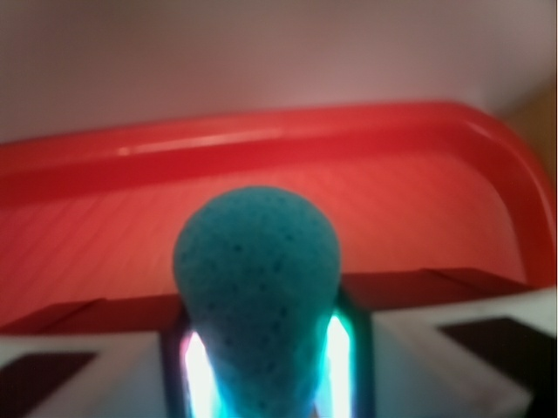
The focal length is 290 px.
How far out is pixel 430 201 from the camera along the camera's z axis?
4.67 inches

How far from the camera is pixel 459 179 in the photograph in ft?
0.400

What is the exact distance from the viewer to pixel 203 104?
9.9cm

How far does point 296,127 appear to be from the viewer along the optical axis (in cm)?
10.4

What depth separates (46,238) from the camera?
0.099 meters

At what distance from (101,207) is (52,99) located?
0.128 ft

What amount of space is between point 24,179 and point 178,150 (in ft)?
0.184

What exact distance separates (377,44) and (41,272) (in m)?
0.136

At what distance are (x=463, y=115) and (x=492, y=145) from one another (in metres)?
0.018

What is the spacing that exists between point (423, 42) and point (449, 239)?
77 mm

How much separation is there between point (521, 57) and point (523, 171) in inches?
1.78

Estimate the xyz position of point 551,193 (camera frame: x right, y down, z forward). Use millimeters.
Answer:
(120, -8, 108)

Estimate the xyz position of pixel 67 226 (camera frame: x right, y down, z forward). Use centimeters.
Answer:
(-7.1, 0.5, 10.0)

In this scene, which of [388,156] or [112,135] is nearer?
[112,135]

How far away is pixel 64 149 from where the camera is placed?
0.096 m

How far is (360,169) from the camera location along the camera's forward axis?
11.8 cm

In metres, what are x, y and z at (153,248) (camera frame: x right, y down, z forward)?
(-0.040, 0.013, 0.103)

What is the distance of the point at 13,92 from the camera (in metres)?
0.078

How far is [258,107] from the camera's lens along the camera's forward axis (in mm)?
104

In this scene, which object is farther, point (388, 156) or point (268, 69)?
point (388, 156)
